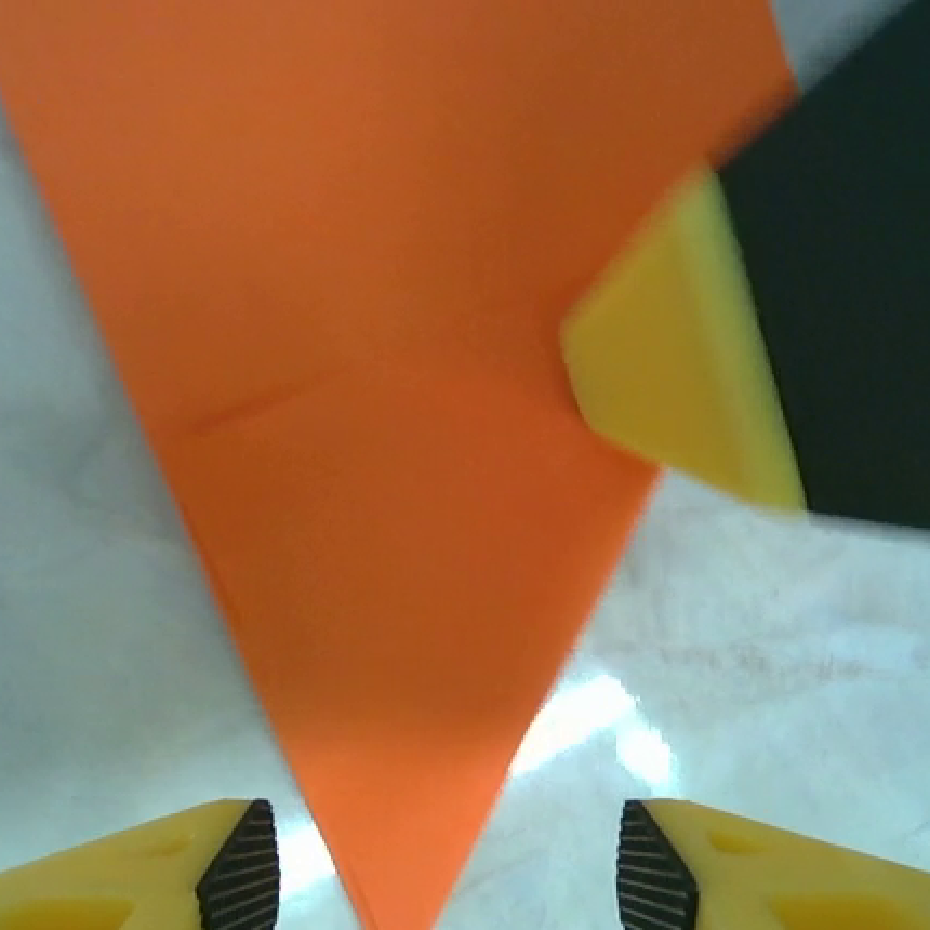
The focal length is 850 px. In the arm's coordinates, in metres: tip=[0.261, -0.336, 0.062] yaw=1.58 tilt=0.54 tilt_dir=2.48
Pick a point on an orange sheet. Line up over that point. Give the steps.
Orange sheet: at (334, 210)
Going straight down, the gripper lands at: (349, 736)
Offset right in the picture ≈ -0.002 m
Offset up in the picture ≈ 0.080 m
Picture right, in the arm's axes = (cos(yaw), sin(yaw)) = (cos(1.58), sin(1.58)) = (-0.009, 1.000)
Picture up, in the arm's axes = (-sin(yaw), cos(yaw)) = (-1.000, -0.009)
Move = offset right × picture right + offset up × picture up = -0.002 × (-0.009, 1.000) + 0.080 × (-1.000, -0.009) = (-0.080, -0.003) m
New position = tip + move = (0.261, -0.336) + (-0.080, -0.003) = (0.181, -0.339) m
Length of the move = √((-0.080)² + (-0.003)²) = 0.080 m
Lined up before moving (within 0.02 m)? 0.080 ≥ 0.02, so no
